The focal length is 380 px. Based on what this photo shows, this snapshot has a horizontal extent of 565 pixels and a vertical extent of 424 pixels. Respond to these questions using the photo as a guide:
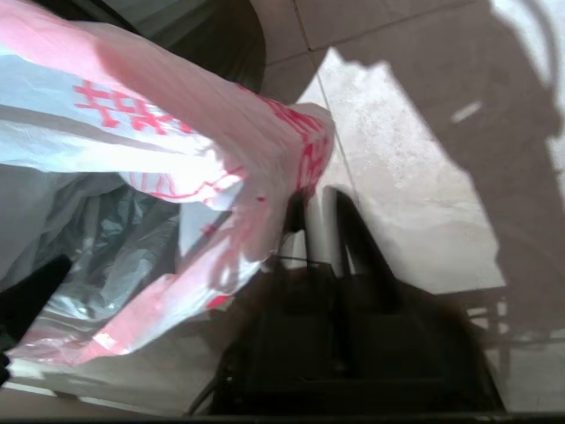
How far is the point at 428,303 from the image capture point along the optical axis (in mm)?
635

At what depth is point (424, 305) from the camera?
2.091ft

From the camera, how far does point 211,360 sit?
80.2 cm

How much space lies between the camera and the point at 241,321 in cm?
70.7

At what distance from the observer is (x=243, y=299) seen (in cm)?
67.0

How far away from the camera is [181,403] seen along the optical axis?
95.9 cm
